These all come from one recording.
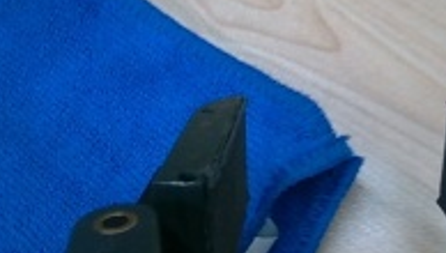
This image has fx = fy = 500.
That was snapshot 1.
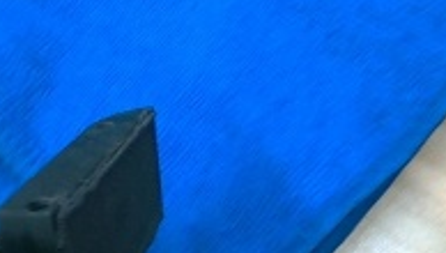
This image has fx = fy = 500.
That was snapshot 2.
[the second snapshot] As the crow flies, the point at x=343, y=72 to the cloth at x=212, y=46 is 1.5 inches.
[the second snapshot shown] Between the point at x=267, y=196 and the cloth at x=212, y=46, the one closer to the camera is the point at x=267, y=196.
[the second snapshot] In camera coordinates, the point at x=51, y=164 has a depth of 3.0 inches.
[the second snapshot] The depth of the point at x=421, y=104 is 4.9 inches.
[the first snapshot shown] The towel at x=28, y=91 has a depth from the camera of 6.7 inches.
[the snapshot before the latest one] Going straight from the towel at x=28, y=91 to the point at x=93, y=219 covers 4.3 inches.
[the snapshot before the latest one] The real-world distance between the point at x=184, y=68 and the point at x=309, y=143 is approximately 2.1 inches.
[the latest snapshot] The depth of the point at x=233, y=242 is 4.9 inches.
